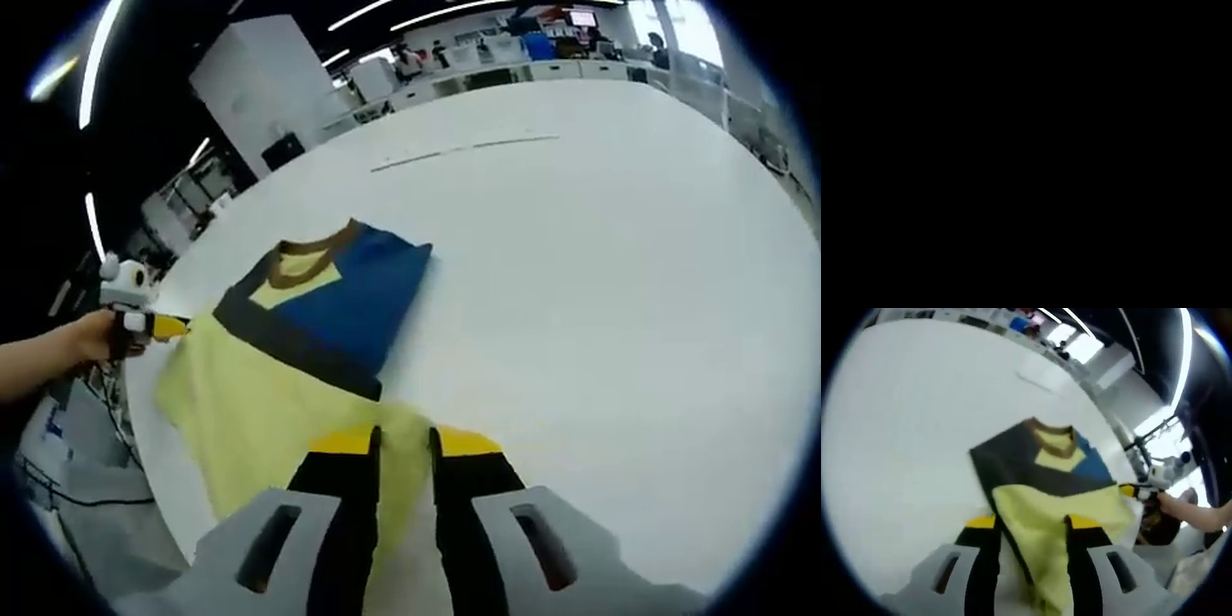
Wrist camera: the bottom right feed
range to the spot at (1127, 537) (inches): 10.4
farther target (the spot at (1099, 435), the spot at (1015, 440)): spot at (1099, 435)
the spot at (933, 506) compared to the spot at (1079, 374), nearer: spot at (933, 506)
